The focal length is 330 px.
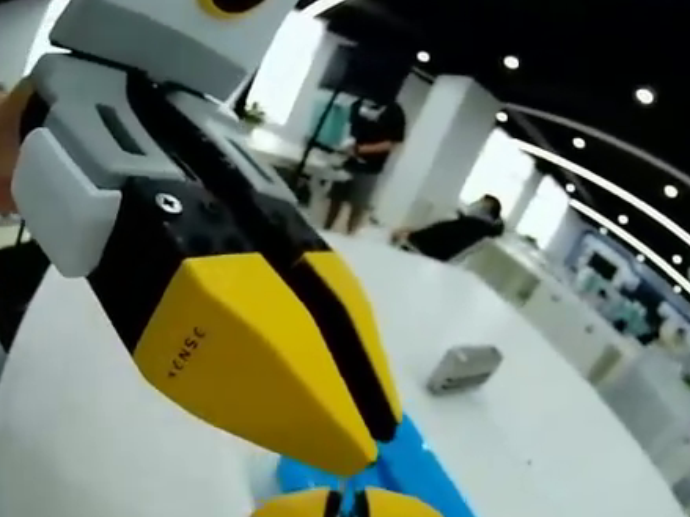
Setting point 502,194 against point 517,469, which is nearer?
point 517,469

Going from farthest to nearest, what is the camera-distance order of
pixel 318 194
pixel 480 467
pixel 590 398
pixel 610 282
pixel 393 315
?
pixel 610 282, pixel 318 194, pixel 590 398, pixel 393 315, pixel 480 467

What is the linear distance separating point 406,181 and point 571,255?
368.2 centimetres

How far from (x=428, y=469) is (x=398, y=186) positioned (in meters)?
3.93

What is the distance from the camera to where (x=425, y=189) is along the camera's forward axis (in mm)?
3835

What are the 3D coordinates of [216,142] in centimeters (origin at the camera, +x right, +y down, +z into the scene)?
(-3.9, -3.7, 9.3)

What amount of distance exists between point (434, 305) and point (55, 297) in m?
0.68

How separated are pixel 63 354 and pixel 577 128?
14.589ft

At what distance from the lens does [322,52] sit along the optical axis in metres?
3.50

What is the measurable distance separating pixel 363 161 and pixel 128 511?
239.6 centimetres

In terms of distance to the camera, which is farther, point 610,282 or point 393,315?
point 610,282

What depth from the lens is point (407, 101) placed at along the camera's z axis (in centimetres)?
412.2

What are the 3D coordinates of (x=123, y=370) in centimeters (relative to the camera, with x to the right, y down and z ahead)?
(-20.7, 9.3, 24.6)

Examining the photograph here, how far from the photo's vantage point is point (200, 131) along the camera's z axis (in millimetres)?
89

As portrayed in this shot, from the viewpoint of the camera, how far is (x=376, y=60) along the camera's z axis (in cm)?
155.8

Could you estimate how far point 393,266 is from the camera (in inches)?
32.26

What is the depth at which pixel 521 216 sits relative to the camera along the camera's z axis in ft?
17.48

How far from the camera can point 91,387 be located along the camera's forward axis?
213mm

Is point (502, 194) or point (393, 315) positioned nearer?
point (393, 315)

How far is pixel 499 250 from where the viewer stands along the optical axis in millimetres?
3263

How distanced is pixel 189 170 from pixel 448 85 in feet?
14.02

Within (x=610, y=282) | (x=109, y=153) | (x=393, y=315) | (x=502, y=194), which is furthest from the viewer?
(x=502, y=194)

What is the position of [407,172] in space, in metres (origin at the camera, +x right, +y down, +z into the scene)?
(0.745, -1.061, 3.892)
